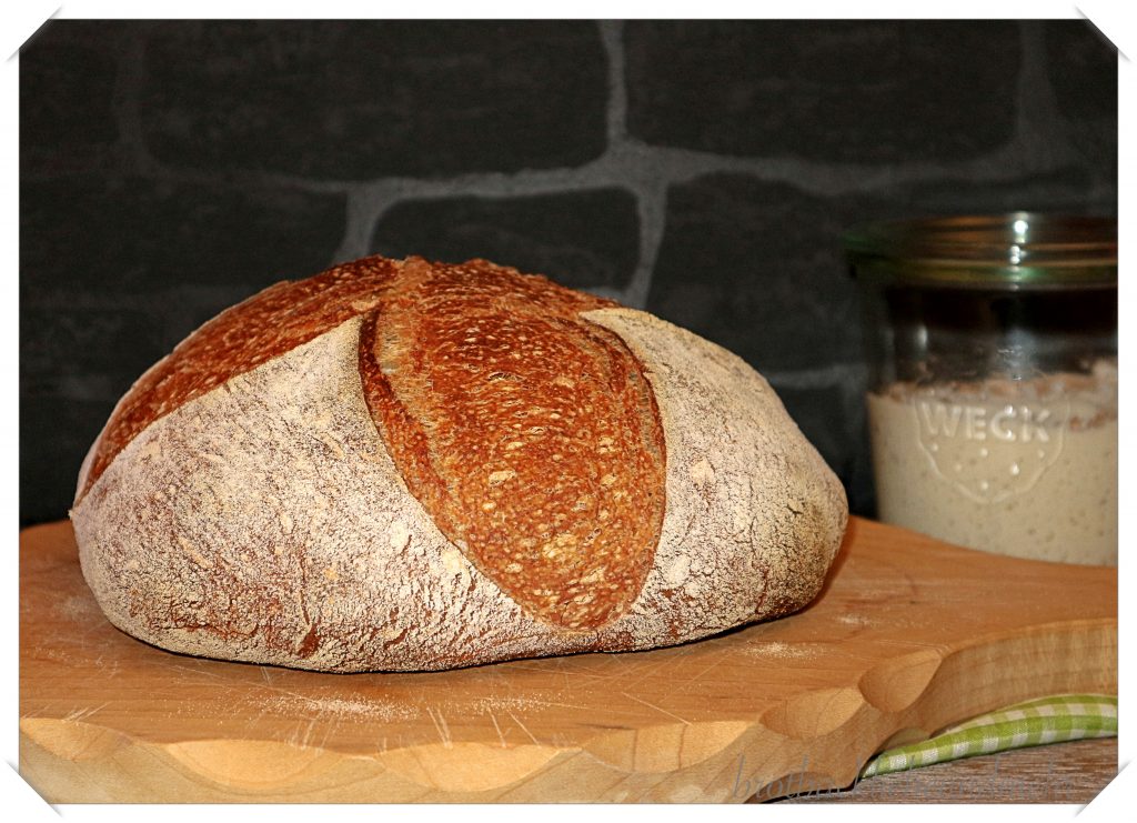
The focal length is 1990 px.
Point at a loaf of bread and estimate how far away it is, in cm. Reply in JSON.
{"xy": [445, 479], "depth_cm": 62.0}
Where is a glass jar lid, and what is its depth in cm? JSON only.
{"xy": [988, 252], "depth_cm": 74.5}
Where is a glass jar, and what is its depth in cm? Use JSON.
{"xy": [994, 380], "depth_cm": 77.3}
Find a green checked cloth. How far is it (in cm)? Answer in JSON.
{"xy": [1006, 731], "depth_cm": 65.6}
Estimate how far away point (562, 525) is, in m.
0.621
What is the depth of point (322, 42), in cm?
85.2
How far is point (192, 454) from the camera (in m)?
0.625
